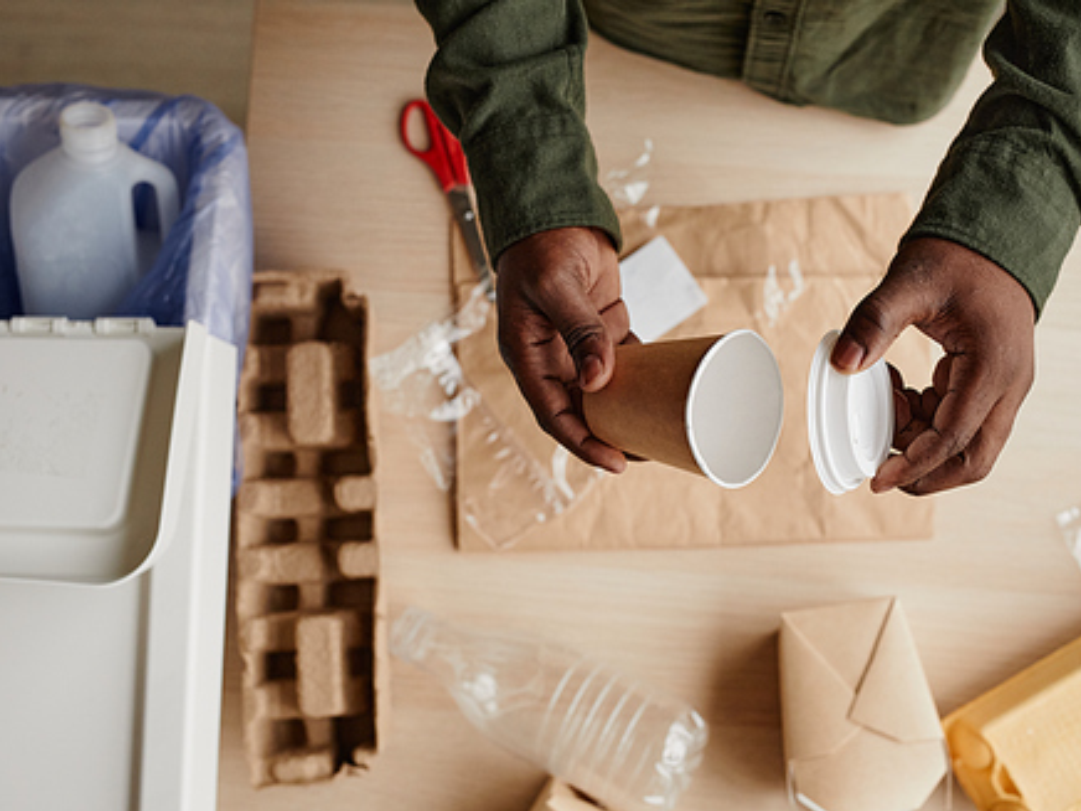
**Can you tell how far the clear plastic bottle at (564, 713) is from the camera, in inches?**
It's about 29.6 inches away.

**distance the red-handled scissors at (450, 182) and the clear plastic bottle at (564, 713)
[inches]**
Looks like 14.3 inches.

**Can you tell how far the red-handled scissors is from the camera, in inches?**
I'd estimate 30.5 inches.

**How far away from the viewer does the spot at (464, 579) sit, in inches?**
29.5 inches from the camera.

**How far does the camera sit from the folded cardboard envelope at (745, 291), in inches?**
30.7 inches.

